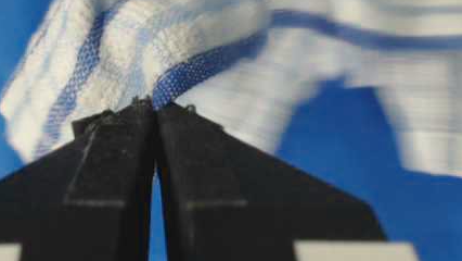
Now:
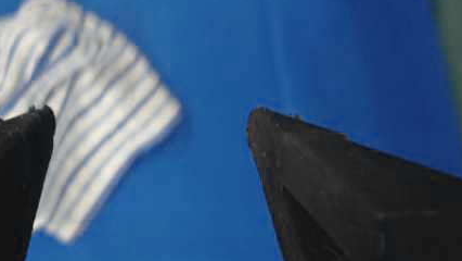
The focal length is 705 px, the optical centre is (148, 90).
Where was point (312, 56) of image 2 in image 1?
out of view
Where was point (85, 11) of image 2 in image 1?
out of view
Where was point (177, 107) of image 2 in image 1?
out of view
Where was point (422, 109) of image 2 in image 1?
out of view
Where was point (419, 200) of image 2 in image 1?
on the gripper
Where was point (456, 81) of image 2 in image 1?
out of view
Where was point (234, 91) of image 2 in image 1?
out of view
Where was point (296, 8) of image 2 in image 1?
out of view
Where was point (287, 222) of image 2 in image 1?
on the gripper
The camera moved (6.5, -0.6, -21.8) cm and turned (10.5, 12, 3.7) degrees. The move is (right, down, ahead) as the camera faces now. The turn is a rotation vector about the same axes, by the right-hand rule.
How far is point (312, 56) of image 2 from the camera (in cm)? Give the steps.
In image 1: out of view, so can't triangulate
Depth by eye ≈ 58.5 cm
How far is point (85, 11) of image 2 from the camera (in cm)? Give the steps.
In image 1: out of view, so can't triangulate
Depth by eye ≈ 56.2 cm
